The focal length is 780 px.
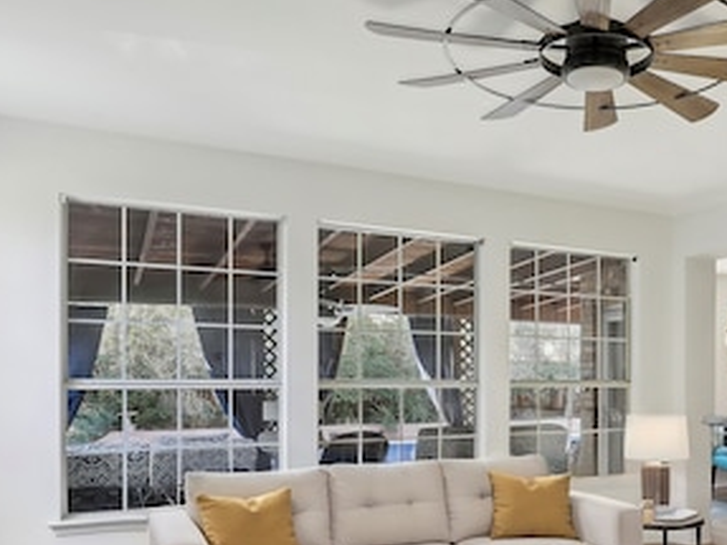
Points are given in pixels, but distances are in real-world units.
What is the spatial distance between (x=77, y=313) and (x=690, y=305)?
418cm

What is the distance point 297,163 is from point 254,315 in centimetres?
93

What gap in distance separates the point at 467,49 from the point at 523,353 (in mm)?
2781

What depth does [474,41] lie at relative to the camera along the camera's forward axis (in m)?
2.28

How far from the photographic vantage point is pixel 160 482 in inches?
180

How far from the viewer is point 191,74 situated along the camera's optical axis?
373 centimetres

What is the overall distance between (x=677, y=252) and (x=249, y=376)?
340 cm

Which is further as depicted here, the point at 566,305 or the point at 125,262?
the point at 566,305

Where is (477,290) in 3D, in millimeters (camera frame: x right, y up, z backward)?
(792, -122, -5372)

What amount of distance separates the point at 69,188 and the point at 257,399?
1.46m

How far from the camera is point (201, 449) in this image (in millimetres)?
4668

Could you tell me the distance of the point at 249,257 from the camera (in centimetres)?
488

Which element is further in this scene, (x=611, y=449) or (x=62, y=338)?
(x=611, y=449)

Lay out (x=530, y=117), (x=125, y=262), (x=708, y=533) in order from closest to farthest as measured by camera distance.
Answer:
(x=530, y=117) → (x=125, y=262) → (x=708, y=533)

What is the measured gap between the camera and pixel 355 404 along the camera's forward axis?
197 inches

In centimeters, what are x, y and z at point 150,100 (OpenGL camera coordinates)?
(-94, 78, -409)

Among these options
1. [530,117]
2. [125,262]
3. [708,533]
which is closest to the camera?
[530,117]

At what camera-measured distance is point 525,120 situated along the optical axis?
3.98 meters

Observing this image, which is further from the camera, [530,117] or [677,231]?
[677,231]

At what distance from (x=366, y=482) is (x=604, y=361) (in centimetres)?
260

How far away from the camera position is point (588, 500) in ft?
13.0

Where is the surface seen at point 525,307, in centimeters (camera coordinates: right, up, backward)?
(117, -25, -554)

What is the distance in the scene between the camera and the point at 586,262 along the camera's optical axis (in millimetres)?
5825
